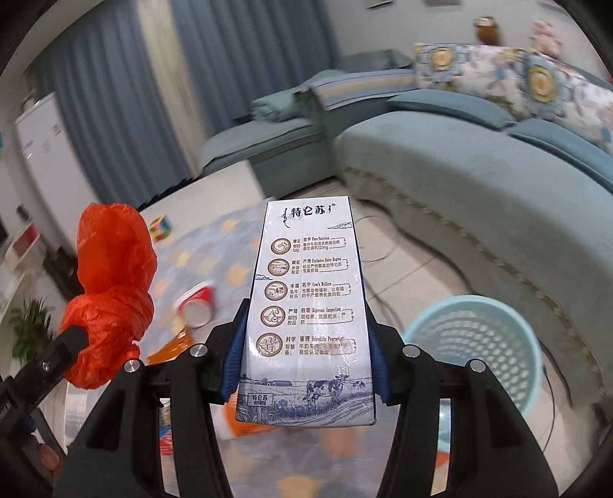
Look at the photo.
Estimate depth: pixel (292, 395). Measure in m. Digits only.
0.080
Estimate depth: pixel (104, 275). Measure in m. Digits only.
0.102
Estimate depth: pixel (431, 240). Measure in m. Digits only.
0.793
